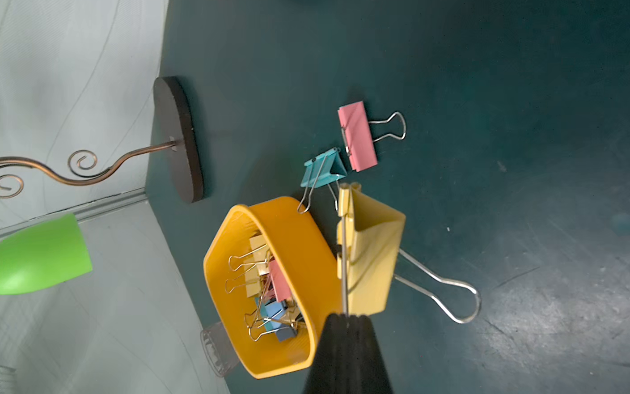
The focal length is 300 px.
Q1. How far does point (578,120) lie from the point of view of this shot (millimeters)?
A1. 140 millimeters.

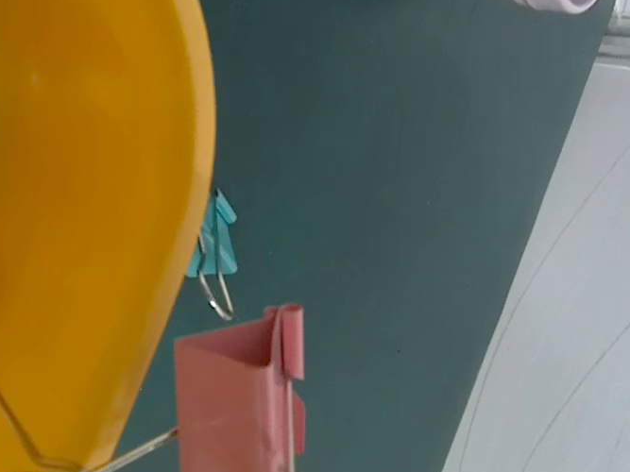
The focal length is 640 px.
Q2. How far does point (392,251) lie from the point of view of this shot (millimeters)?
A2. 356 millimeters.

